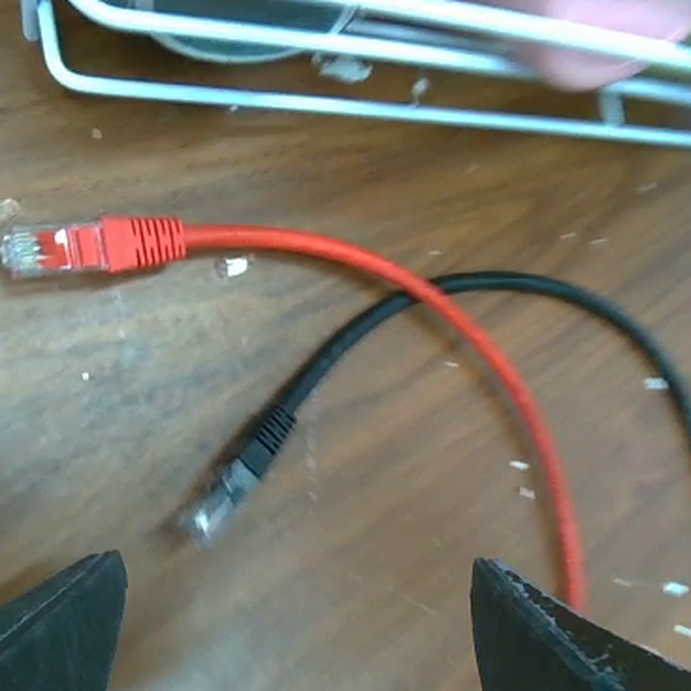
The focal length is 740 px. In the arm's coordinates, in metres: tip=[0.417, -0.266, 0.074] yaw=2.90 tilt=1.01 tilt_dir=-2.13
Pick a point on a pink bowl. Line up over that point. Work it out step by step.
Pink bowl: at (673, 27)
Where the gripper would land: (203, 558)
Error right in the image ≈ 0.084 m
Error up in the image ≈ 0.128 m
Image right, in the arm's axes = (cos(yaw), sin(yaw)) = (cos(2.90), sin(2.90)) = (-0.971, 0.239)
Image up, in the arm's axes = (-sin(yaw), cos(yaw)) = (-0.239, -0.971)
Move = error right × image right + error up × image up = 0.084 × (-0.971, 0.239) + 0.128 × (-0.239, -0.971) = (-0.112, -0.104) m
New position = tip + move = (0.417, -0.266) + (-0.112, -0.104) = (0.305, -0.370) m
Distance to move = √((-0.112)² + (-0.104)²) = 0.153 m
Lined up already (within 0.02 m)? 0.153 ≥ 0.02, so no
